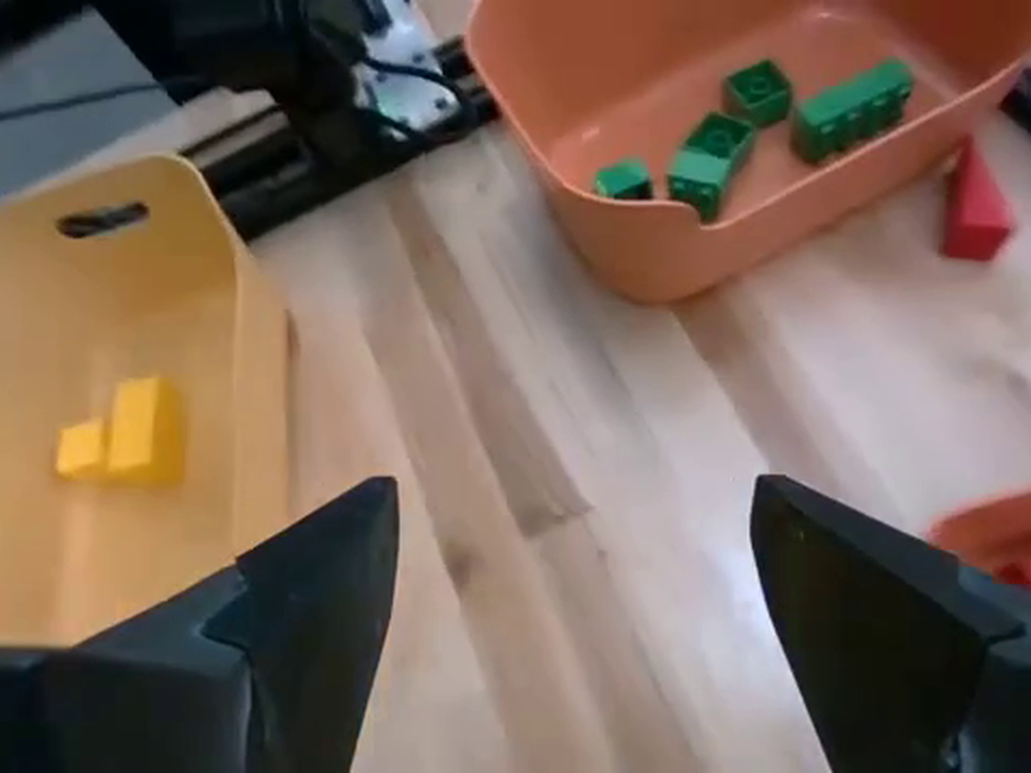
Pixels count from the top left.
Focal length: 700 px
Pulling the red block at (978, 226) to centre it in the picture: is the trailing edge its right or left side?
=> right
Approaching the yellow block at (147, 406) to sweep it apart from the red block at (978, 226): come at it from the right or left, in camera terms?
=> right
